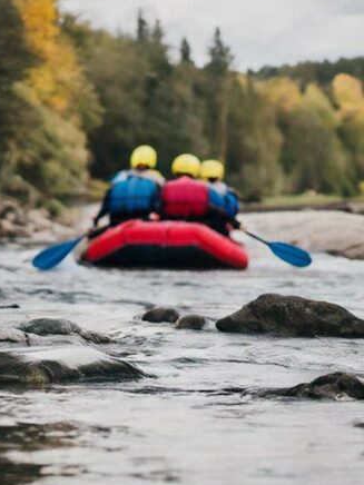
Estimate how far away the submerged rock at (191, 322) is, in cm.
952.3
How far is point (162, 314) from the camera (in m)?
10.031
